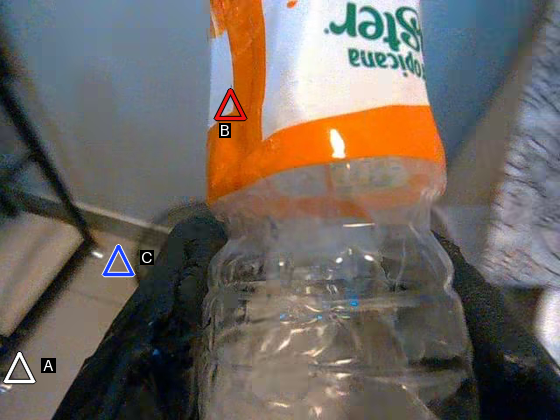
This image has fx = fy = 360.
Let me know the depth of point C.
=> 925 millimetres
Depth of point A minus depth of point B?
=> 728 millimetres
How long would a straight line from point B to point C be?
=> 962 millimetres
